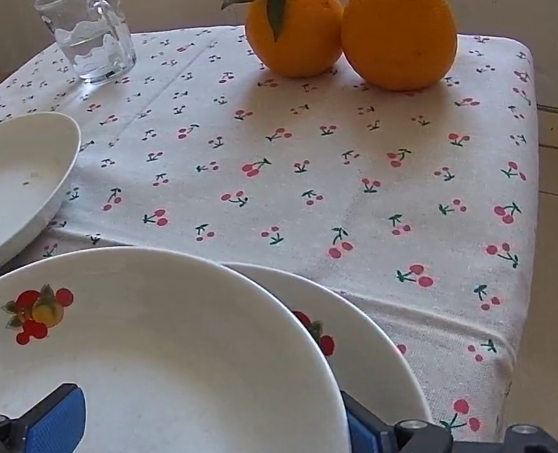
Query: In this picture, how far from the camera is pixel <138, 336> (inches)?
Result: 6.5 in
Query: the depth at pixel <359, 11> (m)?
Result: 0.311 m
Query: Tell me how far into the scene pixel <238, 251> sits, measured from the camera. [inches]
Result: 10.3 in
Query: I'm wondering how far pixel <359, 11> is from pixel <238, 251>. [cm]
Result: 17.9 cm
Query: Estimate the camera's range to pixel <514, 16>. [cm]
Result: 92.2 cm
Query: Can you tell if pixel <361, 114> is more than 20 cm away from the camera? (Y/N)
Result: Y
